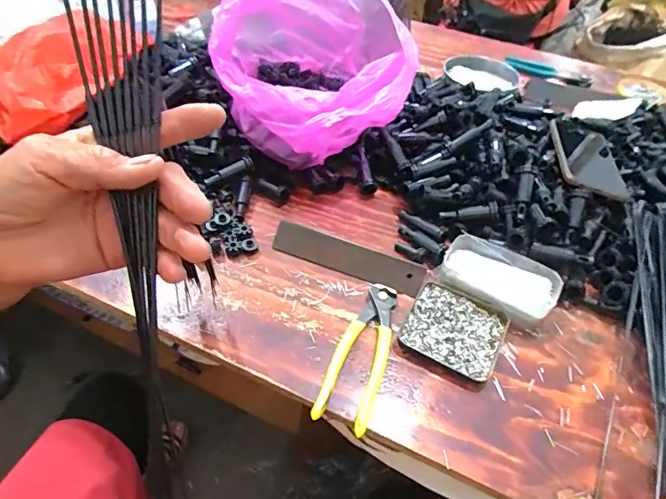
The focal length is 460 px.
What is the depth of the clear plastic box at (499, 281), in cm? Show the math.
Edge pixels: (447, 249), (553, 308)
Actual size across the line of sight ≈ 13.3 cm
Apparent size = √((553 − 447)² + (308 − 249)²) = 121 px
Distance from the camera = focal length × actual size ÷ apparent size = 460 × 13.3 ÷ 121 = 50.6 cm
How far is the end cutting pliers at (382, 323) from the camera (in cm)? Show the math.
Edge pixels: (372, 285), (320, 419)
Actual size across the line of sight ≈ 14.1 cm
Apparent size = √((372 − 320)² + (419 − 285)²) = 144 px
Distance from the camera = focal length × actual size ÷ apparent size = 460 × 14.1 ÷ 144 = 45.0 cm
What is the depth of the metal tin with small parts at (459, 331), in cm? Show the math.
Edge pixels: (409, 310), (499, 354)
Actual size across the line of sight ≈ 10.3 cm
Apparent size = √((499 − 409)² + (354 − 310)²) = 100 px
Distance from the camera = focal length × actual size ÷ apparent size = 460 × 10.3 ÷ 100 = 47.4 cm
